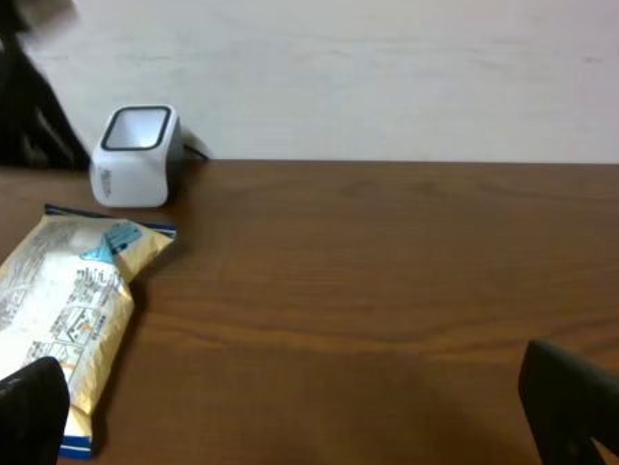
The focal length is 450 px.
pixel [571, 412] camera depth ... 81 mm
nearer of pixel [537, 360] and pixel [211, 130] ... pixel [537, 360]
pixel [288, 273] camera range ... 395 mm
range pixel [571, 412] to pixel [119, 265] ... 330 mm
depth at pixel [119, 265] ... 345 mm
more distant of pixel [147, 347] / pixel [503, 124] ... pixel [503, 124]
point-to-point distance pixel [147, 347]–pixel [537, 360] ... 289 mm
